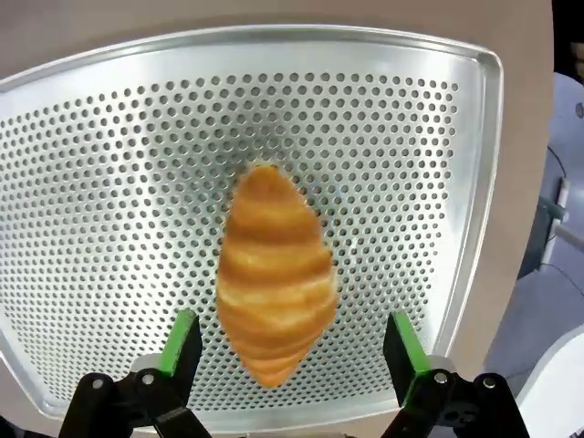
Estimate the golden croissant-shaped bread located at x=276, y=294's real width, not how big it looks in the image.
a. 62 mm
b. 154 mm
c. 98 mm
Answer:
a. 62 mm
